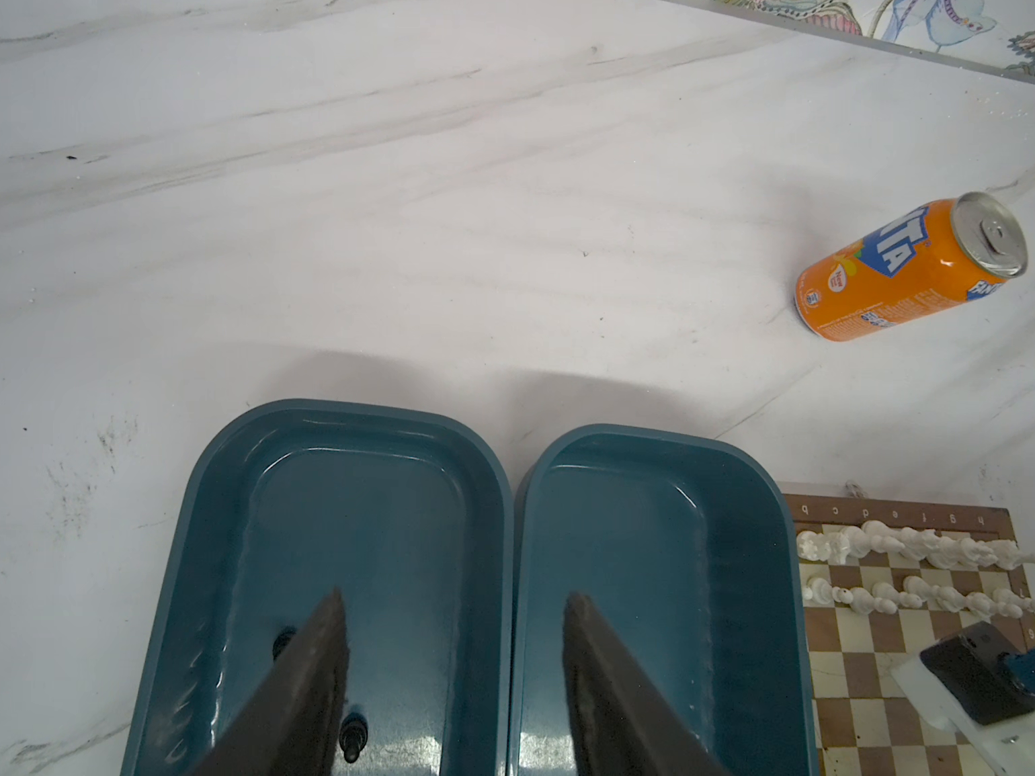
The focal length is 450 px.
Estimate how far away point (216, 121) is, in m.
0.343
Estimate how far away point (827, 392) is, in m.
0.370
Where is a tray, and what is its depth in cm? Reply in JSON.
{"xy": [362, 498], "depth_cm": 29.0}
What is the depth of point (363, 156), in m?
0.355
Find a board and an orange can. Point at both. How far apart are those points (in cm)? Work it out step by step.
Board: pixel (877, 739), depth: about 29.1 cm
Orange can: pixel (949, 252), depth: about 28.1 cm
Difference across the image: about 29.3 cm
Depth difference = 29.1 - 28.1 = 1.0 cm
Total distance = sqrt(difference across the image^2 + depth difference^2) = sqrt(29.3^2 + 1.0^2) = 29.3 cm
